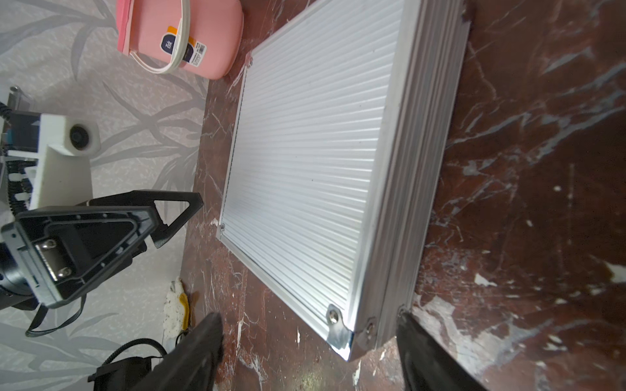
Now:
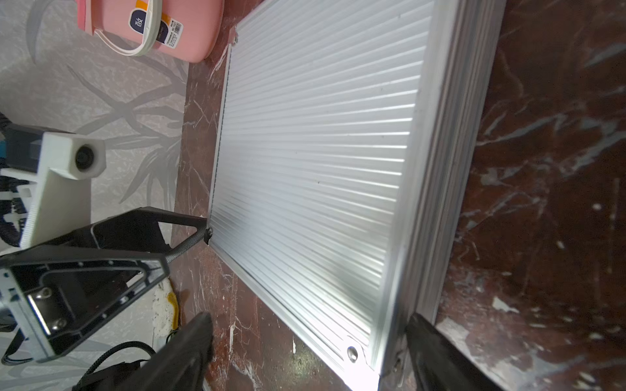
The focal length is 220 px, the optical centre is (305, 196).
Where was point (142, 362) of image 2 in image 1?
[153, 359]
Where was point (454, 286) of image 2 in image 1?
[441, 266]
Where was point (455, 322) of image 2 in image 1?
[443, 299]
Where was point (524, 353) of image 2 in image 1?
[502, 322]
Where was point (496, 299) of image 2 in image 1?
[477, 275]
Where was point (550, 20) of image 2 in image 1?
[516, 36]
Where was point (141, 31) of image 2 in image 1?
[170, 52]
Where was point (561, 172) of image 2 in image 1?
[528, 161]
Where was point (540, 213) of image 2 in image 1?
[512, 197]
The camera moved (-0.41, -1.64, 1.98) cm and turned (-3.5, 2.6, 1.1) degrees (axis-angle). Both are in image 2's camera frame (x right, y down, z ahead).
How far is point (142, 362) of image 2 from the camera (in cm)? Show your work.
Same point in image 1: (153, 359)
Lens distortion: small, but non-square pixels can throw off triangulation
Depth ~ 42.5 cm
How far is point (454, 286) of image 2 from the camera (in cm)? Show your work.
Same point in image 1: (441, 266)
Lens distortion: small
With the camera's turn undone = (441, 266) rotated by (3.5, -2.6, -1.1) degrees = (427, 247)
Disparity in y = 247 - 286 = -39 px
Pixels from centre = 247 - 196 = 51 px
Depth = (focal length * move down - pixels from centre * move ahead) / disparity = (220 * (-1.64) - 51 * 1.98) / (-39) = (-360.8 - 100.98) / (-39) = -461.78 / (-39) = 11.8 cm
